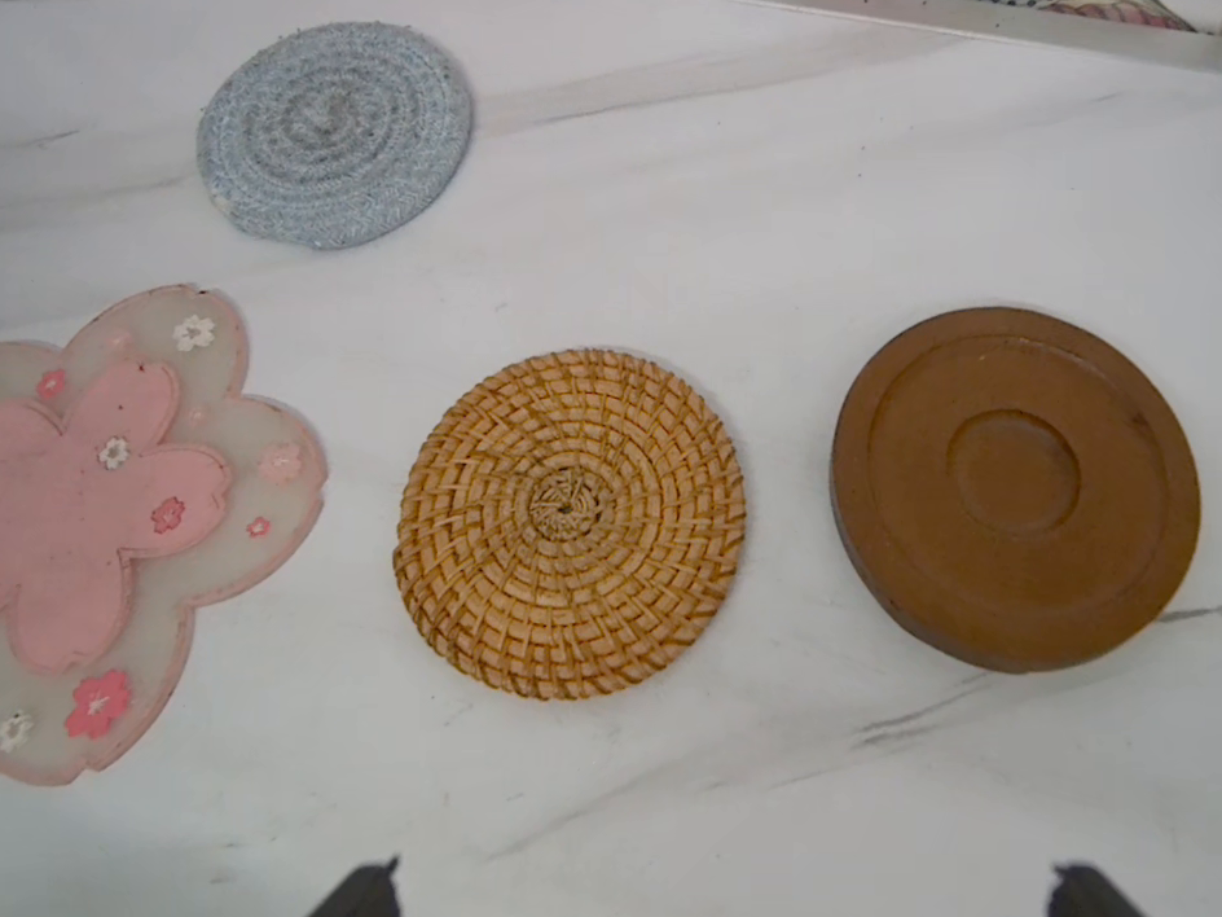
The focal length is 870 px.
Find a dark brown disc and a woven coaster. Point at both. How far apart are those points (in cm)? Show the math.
Dark brown disc: at (1014, 478), depth ≈ 27.1 cm
Woven coaster: at (574, 488), depth ≈ 27.4 cm
Difference across the image ≈ 13.8 cm
Depth difference = 27.4 - 27.1 = 0.3 cm
Straight-line distance = sqrt(difference across the image^2 + depth difference^2) = sqrt(13.8^2 + 0.3^2) = 13.8 cm
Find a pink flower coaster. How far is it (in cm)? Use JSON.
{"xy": [91, 488], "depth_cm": 28.1}
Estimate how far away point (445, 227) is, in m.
0.327
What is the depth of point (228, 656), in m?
0.257
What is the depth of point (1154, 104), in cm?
34.2
